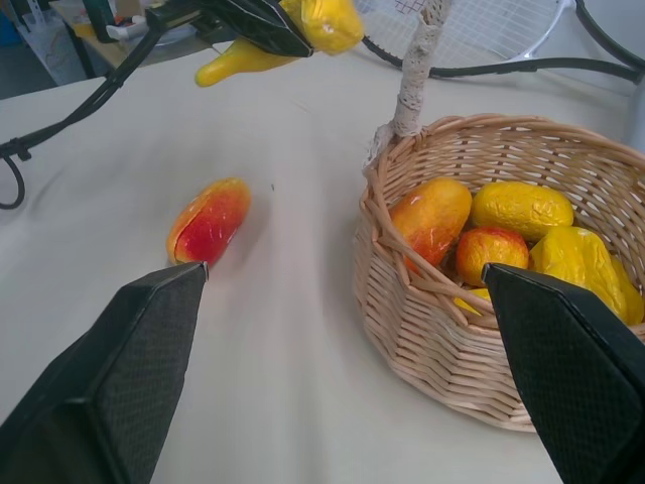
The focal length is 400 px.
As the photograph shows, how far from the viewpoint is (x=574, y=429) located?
0.066 m

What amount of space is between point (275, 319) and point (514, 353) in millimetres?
223

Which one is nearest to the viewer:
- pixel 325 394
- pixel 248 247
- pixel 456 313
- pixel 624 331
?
pixel 624 331

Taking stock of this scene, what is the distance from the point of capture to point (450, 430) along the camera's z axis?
230mm

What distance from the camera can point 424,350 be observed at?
0.727 feet

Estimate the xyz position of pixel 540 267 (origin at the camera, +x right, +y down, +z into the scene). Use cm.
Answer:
(15.4, 1.9, 27.2)

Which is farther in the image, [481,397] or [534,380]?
[481,397]

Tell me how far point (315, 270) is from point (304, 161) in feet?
0.507

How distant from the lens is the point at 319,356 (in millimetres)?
270

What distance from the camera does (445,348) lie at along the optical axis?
0.211 meters

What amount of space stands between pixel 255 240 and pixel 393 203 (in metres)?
0.126

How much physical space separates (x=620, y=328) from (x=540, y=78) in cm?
62.9

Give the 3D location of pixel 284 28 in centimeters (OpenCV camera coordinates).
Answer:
(-1.7, -11.3, 21.2)

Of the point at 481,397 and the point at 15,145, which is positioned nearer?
the point at 481,397

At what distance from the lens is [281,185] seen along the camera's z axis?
15.89 inches

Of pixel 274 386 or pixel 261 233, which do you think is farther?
pixel 261 233

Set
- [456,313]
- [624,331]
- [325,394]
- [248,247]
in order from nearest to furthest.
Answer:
[624,331] → [456,313] → [325,394] → [248,247]

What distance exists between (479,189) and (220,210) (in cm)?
21.4

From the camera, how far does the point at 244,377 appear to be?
0.262 metres

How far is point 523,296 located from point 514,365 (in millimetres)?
15

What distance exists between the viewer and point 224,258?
0.339m

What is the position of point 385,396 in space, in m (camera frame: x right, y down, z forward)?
(0.043, 0.098, 0.247)

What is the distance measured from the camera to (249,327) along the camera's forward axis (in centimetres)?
29.0
